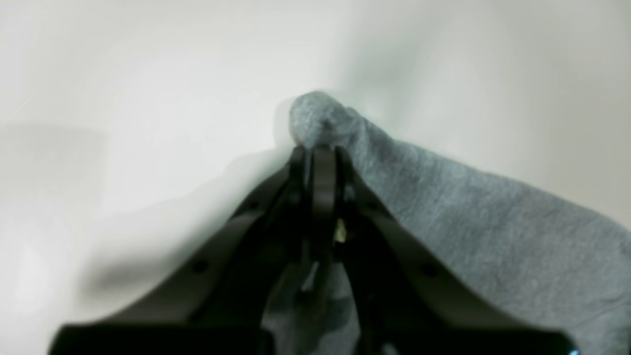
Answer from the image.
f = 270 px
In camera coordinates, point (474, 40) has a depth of 152 millimetres.
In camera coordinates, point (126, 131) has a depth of 102 millimetres.
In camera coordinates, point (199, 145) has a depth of 110 millimetres.
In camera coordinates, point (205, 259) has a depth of 65 millimetres.
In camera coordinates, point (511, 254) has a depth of 160 millimetres.
